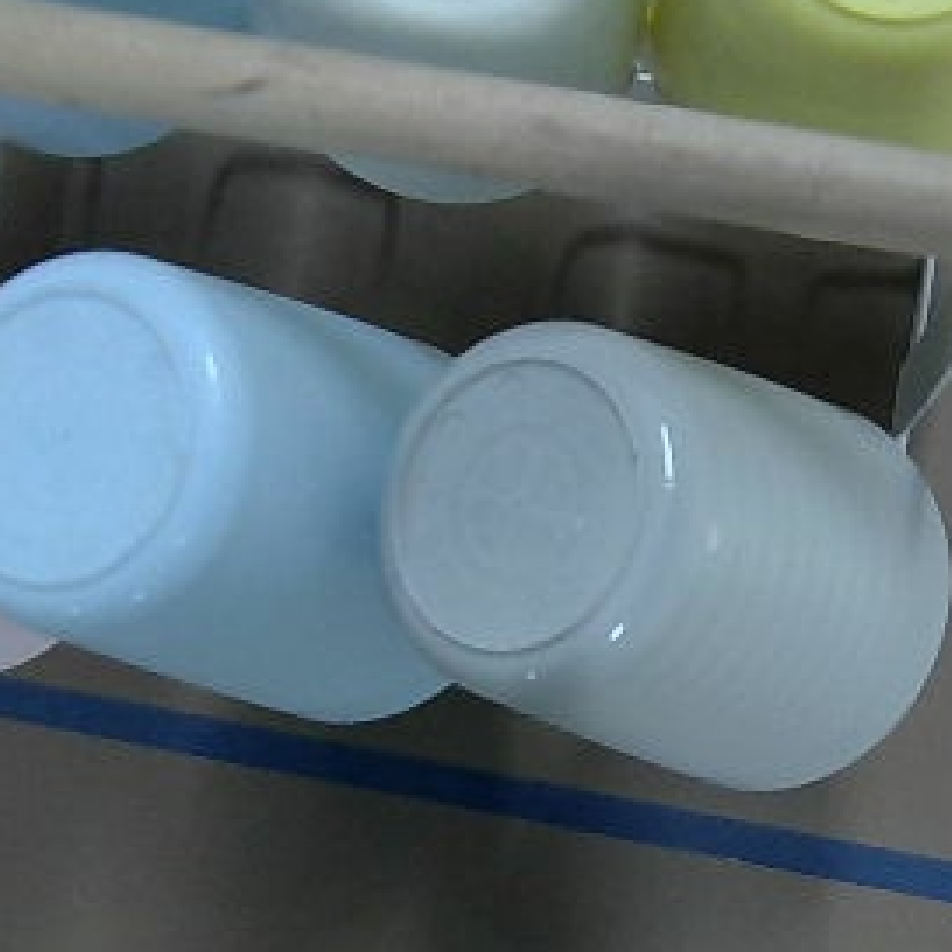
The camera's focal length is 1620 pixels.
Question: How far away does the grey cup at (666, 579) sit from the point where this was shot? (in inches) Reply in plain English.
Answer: In this image, the depth of the grey cup at (666, 579) is roughly 9.0in.

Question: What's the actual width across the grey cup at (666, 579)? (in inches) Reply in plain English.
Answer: The estimated width of the grey cup at (666, 579) is 2.4in.

